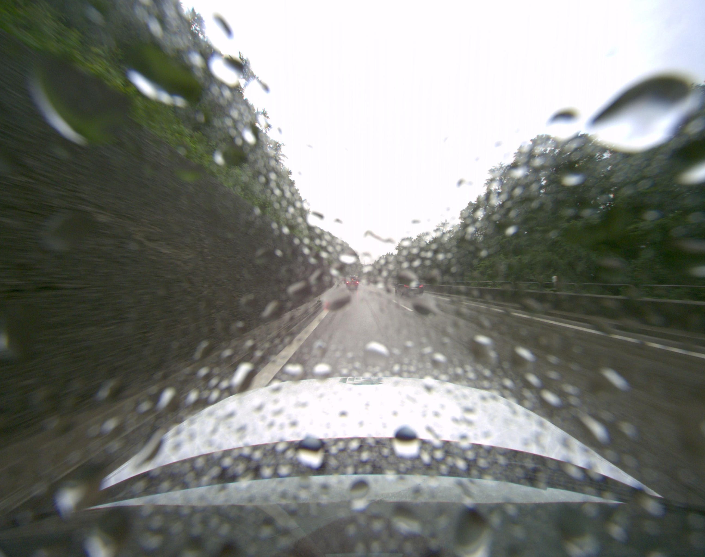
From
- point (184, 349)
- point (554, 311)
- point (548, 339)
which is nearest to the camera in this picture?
point (184, 349)

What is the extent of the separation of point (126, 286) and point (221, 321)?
2.30m

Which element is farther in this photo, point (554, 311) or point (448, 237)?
point (448, 237)

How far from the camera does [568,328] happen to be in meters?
7.89

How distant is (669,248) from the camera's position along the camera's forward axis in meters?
15.7

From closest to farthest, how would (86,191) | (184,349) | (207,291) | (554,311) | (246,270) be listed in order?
(86,191) < (184,349) < (207,291) < (246,270) < (554,311)

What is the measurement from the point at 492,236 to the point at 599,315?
31639mm

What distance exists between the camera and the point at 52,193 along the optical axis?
3.14 metres

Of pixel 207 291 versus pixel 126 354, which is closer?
pixel 126 354

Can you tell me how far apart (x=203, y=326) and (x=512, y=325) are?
8460 millimetres

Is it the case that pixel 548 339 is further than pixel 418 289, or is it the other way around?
pixel 418 289

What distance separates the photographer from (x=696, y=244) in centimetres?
1393

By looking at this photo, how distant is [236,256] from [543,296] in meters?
12.3

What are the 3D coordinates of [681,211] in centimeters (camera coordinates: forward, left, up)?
(1480, -1817, 364)

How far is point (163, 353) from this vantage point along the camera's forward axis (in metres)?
3.97

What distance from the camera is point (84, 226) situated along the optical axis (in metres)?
3.39

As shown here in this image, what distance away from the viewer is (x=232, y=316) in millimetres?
6275

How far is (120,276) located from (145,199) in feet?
5.38

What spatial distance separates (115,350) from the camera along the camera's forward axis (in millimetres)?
3416

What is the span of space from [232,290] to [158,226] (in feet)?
8.15

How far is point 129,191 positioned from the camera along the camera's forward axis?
4.24 meters

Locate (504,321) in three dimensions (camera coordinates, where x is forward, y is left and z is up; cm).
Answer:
(904, -504, -151)

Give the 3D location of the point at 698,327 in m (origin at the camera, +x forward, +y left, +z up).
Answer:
(6.26, -8.10, -1.19)
